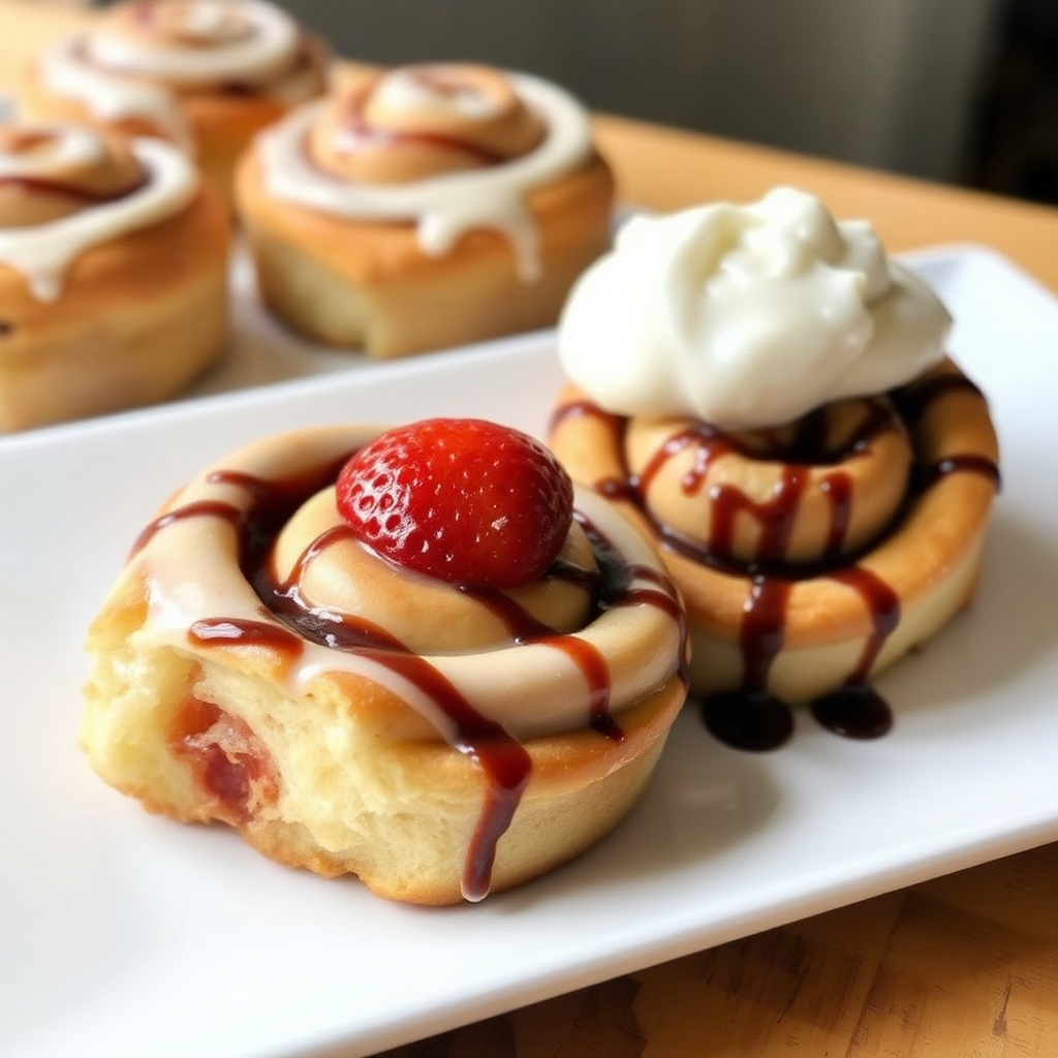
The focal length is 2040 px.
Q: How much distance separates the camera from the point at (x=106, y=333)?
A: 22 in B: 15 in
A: B
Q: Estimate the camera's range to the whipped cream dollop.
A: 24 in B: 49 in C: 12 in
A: C
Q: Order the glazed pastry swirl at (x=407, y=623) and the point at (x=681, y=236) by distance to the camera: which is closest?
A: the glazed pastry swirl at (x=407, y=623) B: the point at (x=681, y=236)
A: A
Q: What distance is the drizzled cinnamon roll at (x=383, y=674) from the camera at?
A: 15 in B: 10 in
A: B
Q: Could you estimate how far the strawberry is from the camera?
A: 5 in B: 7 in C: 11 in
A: C
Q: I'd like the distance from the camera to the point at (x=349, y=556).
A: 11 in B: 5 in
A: A
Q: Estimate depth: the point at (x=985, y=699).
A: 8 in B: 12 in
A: B
